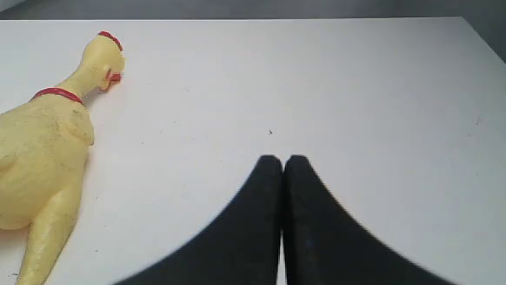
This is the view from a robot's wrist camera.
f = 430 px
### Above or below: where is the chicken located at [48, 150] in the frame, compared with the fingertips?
above

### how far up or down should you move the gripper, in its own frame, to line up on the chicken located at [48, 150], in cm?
down 8.4

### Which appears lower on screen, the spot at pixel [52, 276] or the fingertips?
the spot at pixel [52, 276]

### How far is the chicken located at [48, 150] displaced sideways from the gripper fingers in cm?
left 17.2

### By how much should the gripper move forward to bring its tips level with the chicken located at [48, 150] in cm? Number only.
19.1

